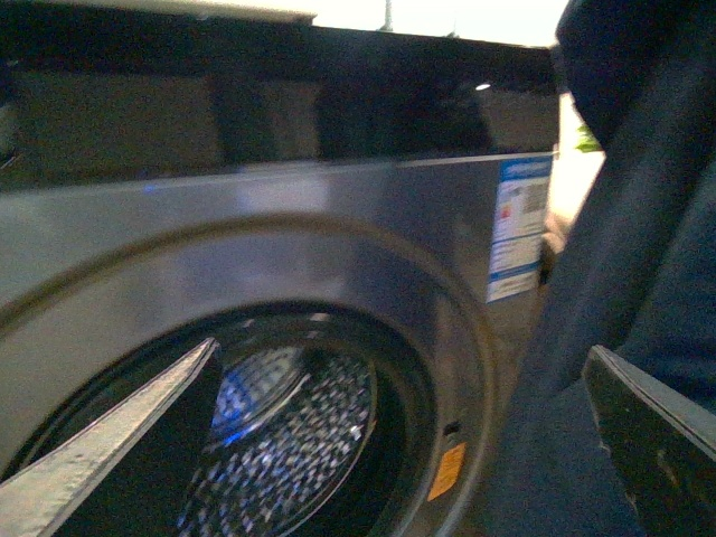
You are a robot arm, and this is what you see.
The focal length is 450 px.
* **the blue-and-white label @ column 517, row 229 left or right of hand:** right
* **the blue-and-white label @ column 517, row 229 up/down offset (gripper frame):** 9.6 centimeters down
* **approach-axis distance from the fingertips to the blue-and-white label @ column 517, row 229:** 28.2 centimeters
